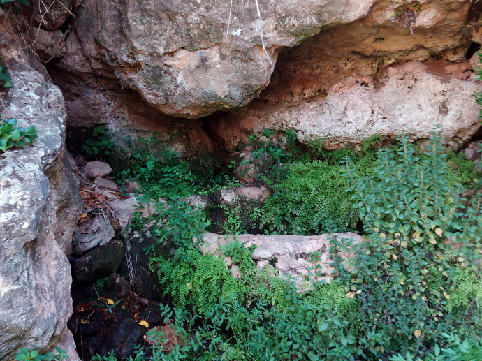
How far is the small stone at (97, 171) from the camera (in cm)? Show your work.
Opposite edges: (83, 171), (111, 167)
Actual size ≈ 38.7 cm
Size in pixels = √((111 − 83)² + (171 − 167)²) = 28 px
Focal length ≈ 370 px
Distance from the camera = focal length × actual size ÷ size in pixels = 370 × 38.7 ÷ 28 = 511.4 cm
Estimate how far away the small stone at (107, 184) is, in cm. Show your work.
Opposite edges: (93, 180), (117, 187)
Actual size ≈ 33.6 cm
Size in pixels = √((117 − 93)² + (187 − 180)²) = 25 px
Distance from the camera = focal length × actual size ÷ size in pixels = 370 × 33.6 ÷ 25 = 497.3 cm
